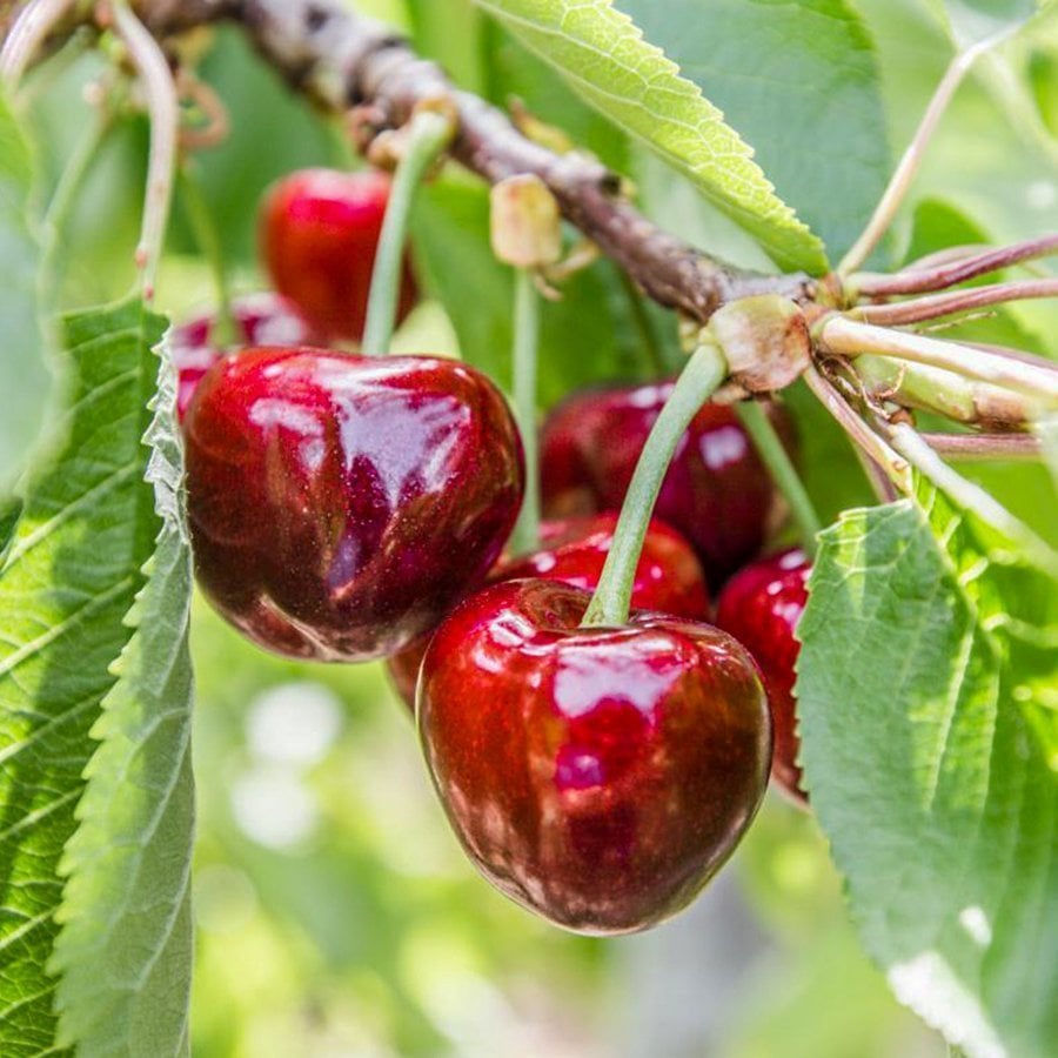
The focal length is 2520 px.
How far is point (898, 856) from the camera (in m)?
0.18
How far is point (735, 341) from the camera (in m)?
0.20
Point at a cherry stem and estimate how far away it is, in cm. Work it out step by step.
Position in the image: (649, 484)
Edges: (595, 625), (710, 343)
Apparent size = √((710 - 595)² + (625 - 343)²) = 305 px
Real size ≈ 2.4 cm
Distance = focal length × real size / apparent size = 2520 × 2.4 / 305 = 19.8 cm
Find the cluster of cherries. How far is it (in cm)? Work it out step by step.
Position in the image: (471, 616)
Edges: (236, 305), (742, 834)
Apparent size = √((742 - 236)² + (834 - 305)²) = 732 px
Real size ≈ 5.6 cm
Distance = focal length × real size / apparent size = 2520 × 5.6 / 732 = 19.3 cm
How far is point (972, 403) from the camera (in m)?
0.19
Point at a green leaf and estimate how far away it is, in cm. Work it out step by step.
Position in the image: (139, 810)
Edges: (115, 1050), (167, 359)
Apparent size = √((167 - 115)² + (1050 - 359)²) = 693 px
Real size ≈ 5.0 cm
Distance = focal length × real size / apparent size = 2520 × 5.0 / 693 = 18.2 cm
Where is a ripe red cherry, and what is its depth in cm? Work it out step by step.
Position in the image: (591, 752)
Edges: (436, 633), (725, 855)
Apparent size = √((725 - 436)² + (855 - 633)²) = 364 px
Real size ≈ 2.7 cm
Distance = focal length × real size / apparent size = 2520 × 2.7 / 364 = 18.7 cm
